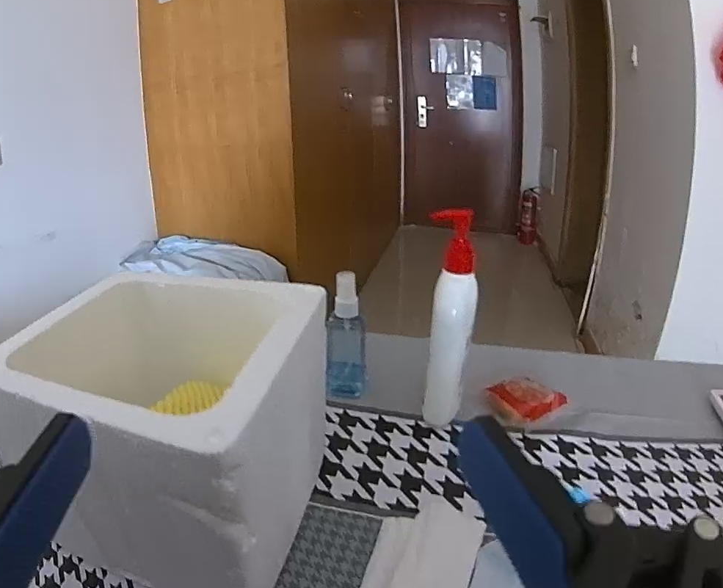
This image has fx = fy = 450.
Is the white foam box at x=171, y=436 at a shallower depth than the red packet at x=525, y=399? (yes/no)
Yes.
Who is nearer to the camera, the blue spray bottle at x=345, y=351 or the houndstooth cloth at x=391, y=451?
The houndstooth cloth.
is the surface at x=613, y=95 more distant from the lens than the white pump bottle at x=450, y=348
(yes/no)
Yes.
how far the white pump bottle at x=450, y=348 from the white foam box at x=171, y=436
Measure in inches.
10.6 in.
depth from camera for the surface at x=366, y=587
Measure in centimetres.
25.0 cm.
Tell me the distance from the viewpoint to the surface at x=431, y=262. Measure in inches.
120.9 in.
